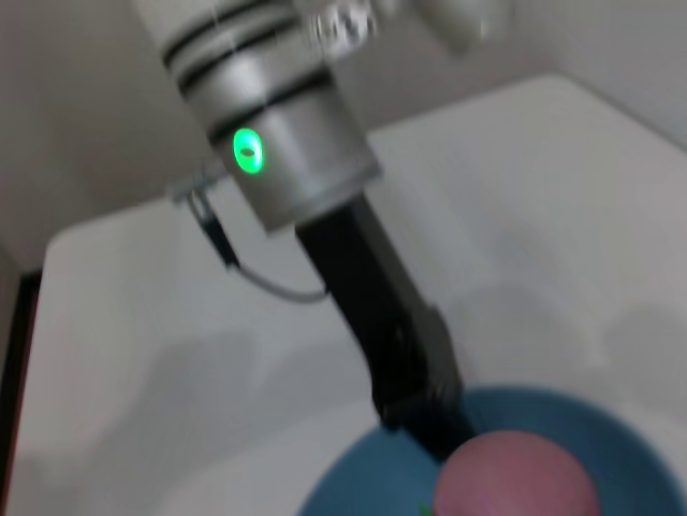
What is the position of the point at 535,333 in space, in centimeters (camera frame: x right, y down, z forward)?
(15.2, 6.1, 53.8)

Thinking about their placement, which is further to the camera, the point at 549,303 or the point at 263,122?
the point at 549,303

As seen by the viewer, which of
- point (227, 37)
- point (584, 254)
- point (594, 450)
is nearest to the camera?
point (227, 37)

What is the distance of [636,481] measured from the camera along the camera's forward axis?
40.2cm

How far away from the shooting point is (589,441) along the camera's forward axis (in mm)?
427

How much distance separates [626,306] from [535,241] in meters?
0.110

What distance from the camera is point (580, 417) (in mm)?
430

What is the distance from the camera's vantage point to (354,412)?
52.6cm

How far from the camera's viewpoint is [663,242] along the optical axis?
0.576 m

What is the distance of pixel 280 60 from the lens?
296 millimetres

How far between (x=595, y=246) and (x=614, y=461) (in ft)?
0.764

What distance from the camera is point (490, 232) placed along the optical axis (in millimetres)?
640

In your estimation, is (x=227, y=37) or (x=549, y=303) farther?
(x=549, y=303)

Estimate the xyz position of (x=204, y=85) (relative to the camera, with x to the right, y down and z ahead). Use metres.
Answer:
(-0.067, -0.080, 0.299)

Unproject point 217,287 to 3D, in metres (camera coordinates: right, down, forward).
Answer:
(-0.140, 0.029, 0.681)

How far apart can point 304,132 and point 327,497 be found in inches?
10.15

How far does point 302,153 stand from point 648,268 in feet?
1.258

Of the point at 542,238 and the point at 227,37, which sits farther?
the point at 542,238

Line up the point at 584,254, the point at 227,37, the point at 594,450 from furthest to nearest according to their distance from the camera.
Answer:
the point at 584,254
the point at 594,450
the point at 227,37

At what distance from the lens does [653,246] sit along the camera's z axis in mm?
576

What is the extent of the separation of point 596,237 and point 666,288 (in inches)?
3.31

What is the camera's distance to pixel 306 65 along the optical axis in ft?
0.987

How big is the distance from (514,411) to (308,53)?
281 millimetres
